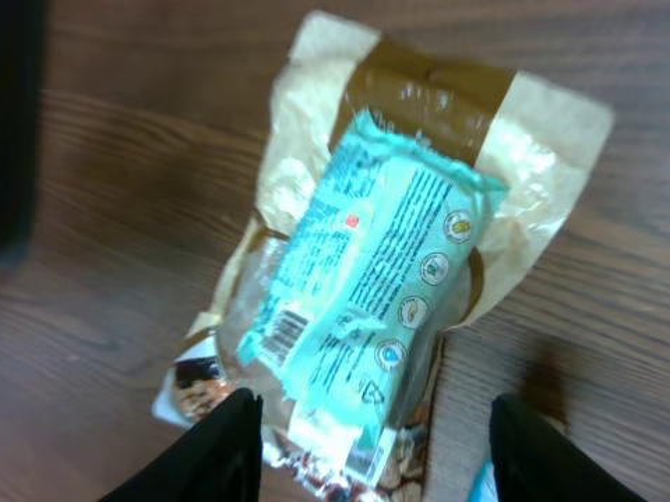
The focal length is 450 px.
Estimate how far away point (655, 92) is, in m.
0.18
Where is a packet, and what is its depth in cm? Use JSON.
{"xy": [493, 117], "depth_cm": 18.7}
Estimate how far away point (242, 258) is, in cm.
22.8
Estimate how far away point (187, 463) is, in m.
0.06
